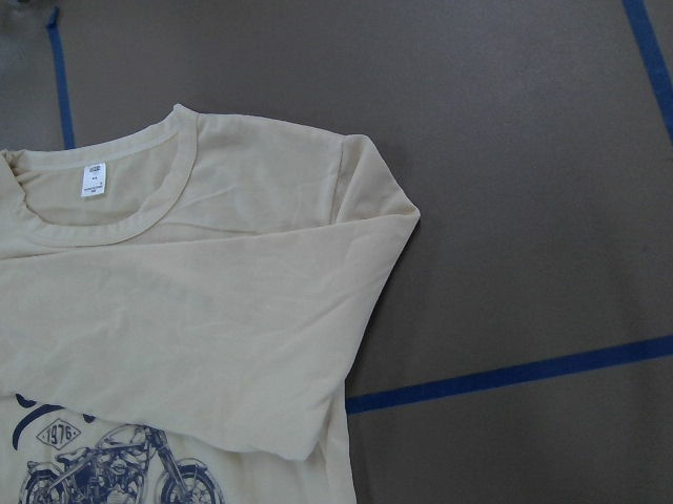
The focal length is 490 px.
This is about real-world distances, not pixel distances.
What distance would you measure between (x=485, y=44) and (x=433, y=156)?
0.076 metres

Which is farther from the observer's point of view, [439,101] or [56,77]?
[56,77]

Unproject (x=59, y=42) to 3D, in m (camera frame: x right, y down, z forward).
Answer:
(-0.230, -0.172, 0.401)

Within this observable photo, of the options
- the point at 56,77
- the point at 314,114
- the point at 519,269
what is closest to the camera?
the point at 519,269

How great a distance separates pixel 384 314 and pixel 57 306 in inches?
9.98

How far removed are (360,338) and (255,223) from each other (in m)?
0.107

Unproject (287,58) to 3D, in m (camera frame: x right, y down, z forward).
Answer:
(-0.035, -0.134, 0.339)

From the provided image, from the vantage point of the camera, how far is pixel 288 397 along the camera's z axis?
29.4 centimetres

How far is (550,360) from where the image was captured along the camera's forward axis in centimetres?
27.1

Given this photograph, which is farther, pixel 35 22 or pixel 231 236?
pixel 35 22

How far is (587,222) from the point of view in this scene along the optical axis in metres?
0.273

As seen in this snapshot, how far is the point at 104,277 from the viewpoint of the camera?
359 millimetres

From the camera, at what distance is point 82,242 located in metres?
0.371

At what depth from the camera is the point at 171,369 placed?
0.329 metres

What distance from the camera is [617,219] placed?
26.9 centimetres

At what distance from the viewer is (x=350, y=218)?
0.302m

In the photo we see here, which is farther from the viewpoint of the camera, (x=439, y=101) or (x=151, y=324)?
(x=151, y=324)

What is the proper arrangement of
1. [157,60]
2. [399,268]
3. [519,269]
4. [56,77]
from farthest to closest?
1. [56,77]
2. [157,60]
3. [399,268]
4. [519,269]

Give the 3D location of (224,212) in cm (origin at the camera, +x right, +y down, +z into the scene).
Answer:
(-7.9, -2.6, 33.8)

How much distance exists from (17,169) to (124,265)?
0.141m

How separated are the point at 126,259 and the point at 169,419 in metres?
0.118

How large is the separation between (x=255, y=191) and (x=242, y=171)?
18mm

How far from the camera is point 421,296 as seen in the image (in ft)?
0.968
